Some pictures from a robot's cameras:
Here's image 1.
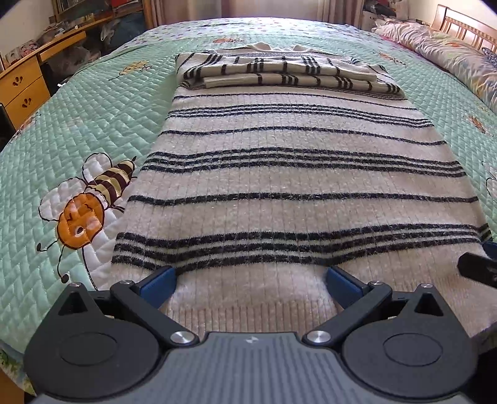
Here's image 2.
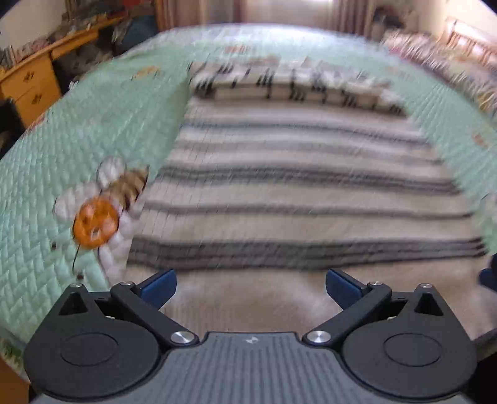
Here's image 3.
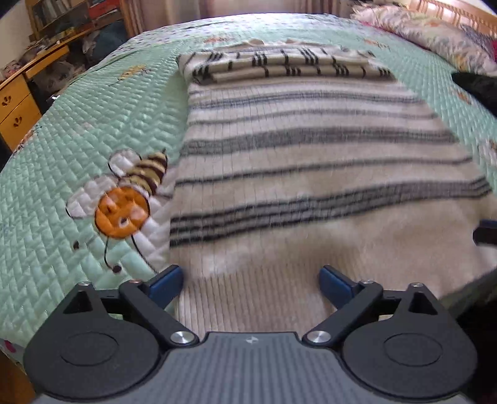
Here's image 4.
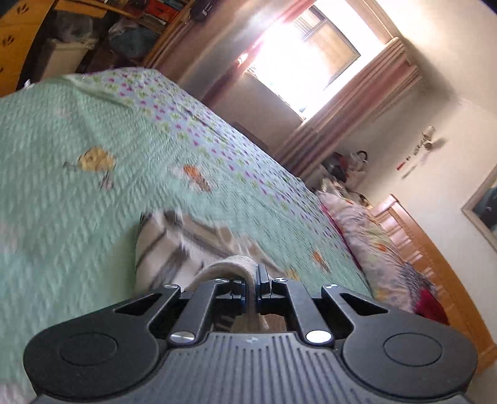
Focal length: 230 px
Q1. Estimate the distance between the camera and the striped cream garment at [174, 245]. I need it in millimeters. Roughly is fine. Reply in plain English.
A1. Roughly 374mm.

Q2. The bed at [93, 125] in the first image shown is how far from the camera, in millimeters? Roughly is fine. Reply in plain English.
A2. It's 280mm away.

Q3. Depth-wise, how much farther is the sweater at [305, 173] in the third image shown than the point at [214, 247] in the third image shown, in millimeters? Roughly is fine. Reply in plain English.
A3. 36mm, approximately.

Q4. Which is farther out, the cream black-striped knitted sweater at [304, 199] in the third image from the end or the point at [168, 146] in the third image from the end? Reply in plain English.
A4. The point at [168, 146] in the third image from the end is further away.

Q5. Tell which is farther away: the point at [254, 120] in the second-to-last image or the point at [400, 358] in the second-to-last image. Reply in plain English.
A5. The farther one is the point at [254, 120] in the second-to-last image.

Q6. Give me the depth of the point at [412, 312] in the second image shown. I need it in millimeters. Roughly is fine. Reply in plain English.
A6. The depth is 63mm.

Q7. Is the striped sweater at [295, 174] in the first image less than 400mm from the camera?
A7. yes

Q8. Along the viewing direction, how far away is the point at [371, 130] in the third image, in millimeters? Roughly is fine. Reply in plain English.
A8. That's 225mm.

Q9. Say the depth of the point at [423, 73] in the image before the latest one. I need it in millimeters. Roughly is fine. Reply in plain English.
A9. 430mm from the camera.

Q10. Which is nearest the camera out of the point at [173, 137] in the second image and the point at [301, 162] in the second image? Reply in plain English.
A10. It's the point at [301, 162] in the second image.

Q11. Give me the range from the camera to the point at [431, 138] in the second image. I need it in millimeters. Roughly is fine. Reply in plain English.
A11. About 310mm.

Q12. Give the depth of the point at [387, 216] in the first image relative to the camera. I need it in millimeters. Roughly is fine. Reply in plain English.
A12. 163mm.

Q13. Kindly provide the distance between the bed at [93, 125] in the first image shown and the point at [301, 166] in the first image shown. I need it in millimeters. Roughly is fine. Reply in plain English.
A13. Best guess: 318mm.

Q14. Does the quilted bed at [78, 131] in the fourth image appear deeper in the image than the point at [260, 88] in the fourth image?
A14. no

